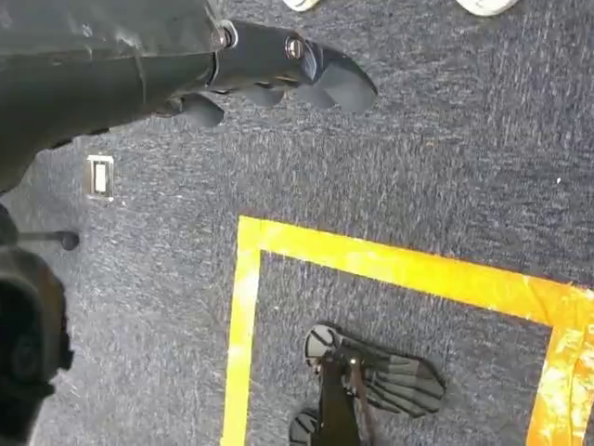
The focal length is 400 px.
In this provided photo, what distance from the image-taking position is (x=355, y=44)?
1.961 ft

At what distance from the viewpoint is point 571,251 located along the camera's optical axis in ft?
1.613

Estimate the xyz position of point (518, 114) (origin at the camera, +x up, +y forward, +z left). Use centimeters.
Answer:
(13.5, 50.7, -27.4)

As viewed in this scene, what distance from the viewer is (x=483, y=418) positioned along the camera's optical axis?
0.556 m

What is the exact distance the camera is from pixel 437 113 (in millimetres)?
553

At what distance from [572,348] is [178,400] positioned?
75.8 centimetres

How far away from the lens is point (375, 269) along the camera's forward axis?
61.7cm

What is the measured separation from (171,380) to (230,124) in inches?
23.05

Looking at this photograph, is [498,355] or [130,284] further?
[130,284]

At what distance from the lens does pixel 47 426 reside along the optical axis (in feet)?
3.933

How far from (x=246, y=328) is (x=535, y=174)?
0.536 meters

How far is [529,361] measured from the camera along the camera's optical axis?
1.711 ft

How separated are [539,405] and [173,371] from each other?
0.697m

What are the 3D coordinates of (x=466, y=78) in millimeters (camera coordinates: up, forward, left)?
(189, 532, -221)

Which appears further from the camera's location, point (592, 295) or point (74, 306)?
point (74, 306)

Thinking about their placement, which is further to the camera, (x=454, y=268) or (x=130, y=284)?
(x=130, y=284)

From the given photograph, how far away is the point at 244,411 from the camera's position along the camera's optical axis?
0.786 m

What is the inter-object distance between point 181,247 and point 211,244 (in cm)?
8.2

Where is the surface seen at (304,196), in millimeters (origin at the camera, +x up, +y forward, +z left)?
(44, 667, -11)

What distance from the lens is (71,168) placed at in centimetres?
97.6

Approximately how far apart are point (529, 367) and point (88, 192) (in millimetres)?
957

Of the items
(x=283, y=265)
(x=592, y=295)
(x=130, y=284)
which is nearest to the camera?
(x=592, y=295)

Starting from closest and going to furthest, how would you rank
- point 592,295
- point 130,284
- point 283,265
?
point 592,295
point 283,265
point 130,284
